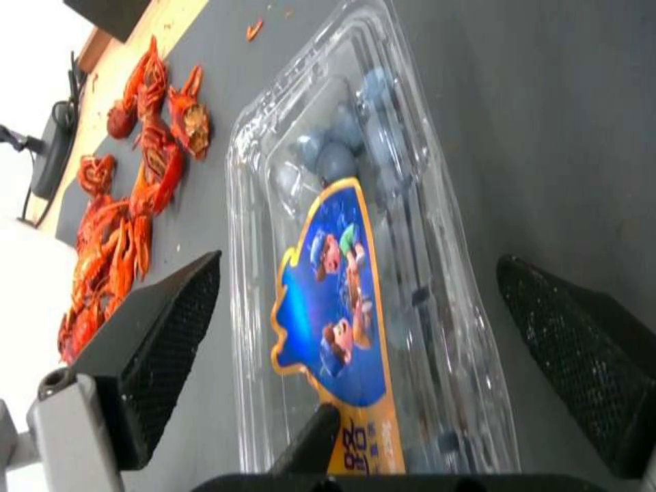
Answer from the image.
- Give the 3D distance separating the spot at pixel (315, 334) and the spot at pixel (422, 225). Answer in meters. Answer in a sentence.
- In the real scene, the spot at pixel (315, 334) and the spot at pixel (422, 225) are separated by 0.057 metres, point to point.
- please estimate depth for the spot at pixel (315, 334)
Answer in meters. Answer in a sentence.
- Seen from the camera, the spot at pixel (315, 334) lies at a depth of 0.137 metres.
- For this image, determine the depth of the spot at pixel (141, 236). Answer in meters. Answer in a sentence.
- The spot at pixel (141, 236) sits 0.297 metres from the camera.
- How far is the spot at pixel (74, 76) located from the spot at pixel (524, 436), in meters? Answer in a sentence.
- Between the spot at pixel (74, 76) and the spot at pixel (524, 436), the distance is 0.771 metres.
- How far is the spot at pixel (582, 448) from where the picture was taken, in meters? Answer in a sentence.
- The depth of the spot at pixel (582, 448) is 0.099 metres.
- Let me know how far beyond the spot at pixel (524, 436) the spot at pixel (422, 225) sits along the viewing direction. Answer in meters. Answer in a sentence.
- Measured from the camera, the spot at pixel (422, 225) sits behind the spot at pixel (524, 436) by 0.034 metres.
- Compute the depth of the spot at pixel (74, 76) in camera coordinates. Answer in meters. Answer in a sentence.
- Relative to the camera, the spot at pixel (74, 76) sits at a depth of 0.598 metres.
